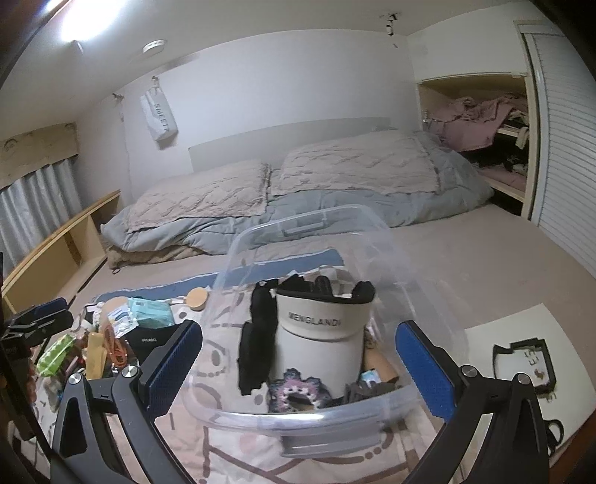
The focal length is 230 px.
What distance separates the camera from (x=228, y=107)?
99.6 centimetres

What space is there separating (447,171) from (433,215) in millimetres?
227

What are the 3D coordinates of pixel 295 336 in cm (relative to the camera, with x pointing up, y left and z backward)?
(-11.9, 0.7, -32.7)

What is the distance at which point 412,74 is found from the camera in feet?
3.131

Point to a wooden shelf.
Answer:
(60, 245)

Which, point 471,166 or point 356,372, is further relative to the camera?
point 471,166

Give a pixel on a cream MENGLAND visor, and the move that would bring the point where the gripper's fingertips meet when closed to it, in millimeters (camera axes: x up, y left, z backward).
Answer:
(316, 334), offset (-75, -23, -183)

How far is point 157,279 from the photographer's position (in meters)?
0.744

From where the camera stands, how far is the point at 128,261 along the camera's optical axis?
85.6 centimetres

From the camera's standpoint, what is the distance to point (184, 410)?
0.315 m

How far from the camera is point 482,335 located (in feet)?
0.987

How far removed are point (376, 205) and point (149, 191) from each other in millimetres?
1032

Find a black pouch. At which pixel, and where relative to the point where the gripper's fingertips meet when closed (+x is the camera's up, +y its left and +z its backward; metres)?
[149,338], offset (-0.148, 0.340, -0.282)

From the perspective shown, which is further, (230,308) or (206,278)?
(206,278)

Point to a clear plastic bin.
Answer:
[260, 237]

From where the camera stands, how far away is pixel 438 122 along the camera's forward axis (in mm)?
952

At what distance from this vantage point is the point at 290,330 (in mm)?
333

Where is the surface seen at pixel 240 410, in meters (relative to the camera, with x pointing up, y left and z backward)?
(-0.265, 0.103, -0.321)

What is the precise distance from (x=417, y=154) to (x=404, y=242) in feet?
1.468

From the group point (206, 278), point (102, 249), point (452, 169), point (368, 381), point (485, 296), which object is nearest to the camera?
point (368, 381)

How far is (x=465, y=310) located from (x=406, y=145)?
30.09 inches
